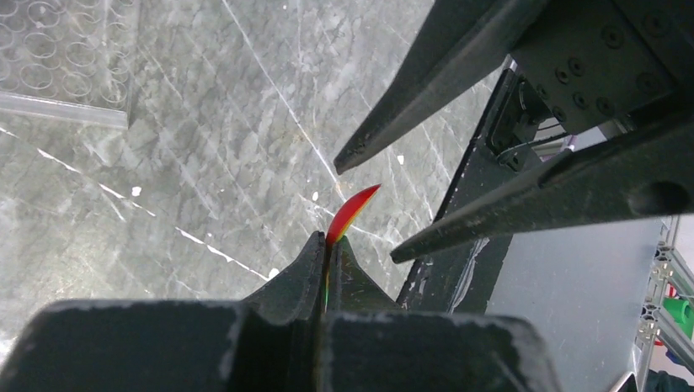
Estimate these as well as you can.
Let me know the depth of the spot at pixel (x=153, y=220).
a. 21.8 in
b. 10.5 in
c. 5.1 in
b
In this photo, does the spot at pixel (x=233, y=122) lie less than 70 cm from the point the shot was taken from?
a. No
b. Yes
b
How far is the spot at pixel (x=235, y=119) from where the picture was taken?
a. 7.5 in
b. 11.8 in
b
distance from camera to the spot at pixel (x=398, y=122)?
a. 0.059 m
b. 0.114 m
b
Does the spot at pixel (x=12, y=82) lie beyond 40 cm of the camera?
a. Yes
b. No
b
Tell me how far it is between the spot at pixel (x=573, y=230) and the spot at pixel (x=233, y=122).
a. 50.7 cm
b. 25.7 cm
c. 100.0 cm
a
